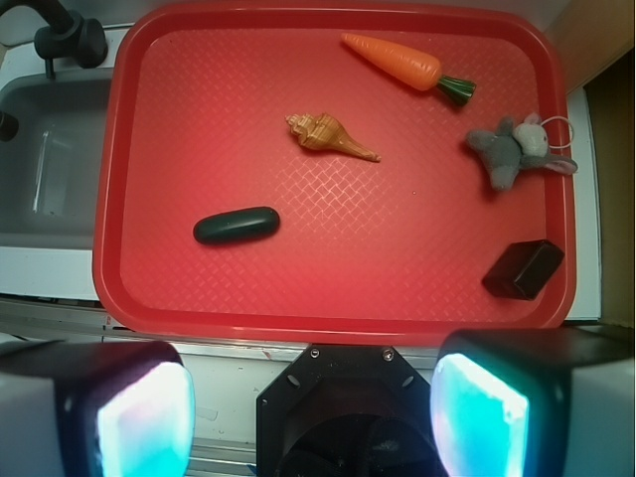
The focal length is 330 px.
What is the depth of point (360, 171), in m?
0.288
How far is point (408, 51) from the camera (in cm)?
27.9
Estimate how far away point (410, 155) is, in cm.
28.9
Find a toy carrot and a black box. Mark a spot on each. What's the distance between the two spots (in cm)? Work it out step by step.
Toy carrot: pixel (397, 60), depth ≈ 27.9 cm
Black box: pixel (525, 268), depth ≈ 23.4 cm
Gap in the image plane ≈ 19.7 cm
Depth gap = 27.9 - 23.4 = 4.5 cm
Total distance = √(gap in the image plane² + depth gap²) = √(19.7² + 4.5²) = 20.2 cm
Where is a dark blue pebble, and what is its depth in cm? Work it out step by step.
Pixel: (238, 227)
Edges: (194, 232), (279, 219)
Apparent size = √((279 - 194)² + (232 - 219)²) = 86 px
Actual size ≈ 7.1 cm
Depth = focal length × actual size / apparent size = 330 × 7.1 / 86 = 27.2 cm
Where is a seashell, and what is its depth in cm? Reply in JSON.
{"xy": [328, 135], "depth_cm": 26.9}
